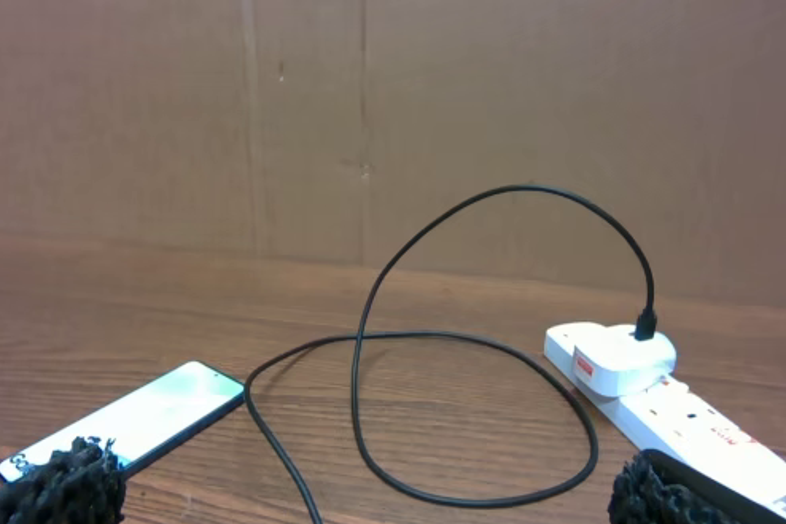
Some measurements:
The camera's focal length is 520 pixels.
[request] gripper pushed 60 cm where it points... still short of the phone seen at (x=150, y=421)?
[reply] No
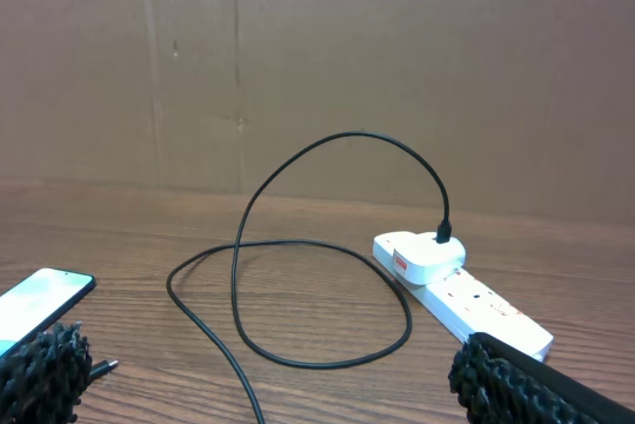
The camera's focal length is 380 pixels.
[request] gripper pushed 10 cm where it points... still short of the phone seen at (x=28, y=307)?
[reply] Yes
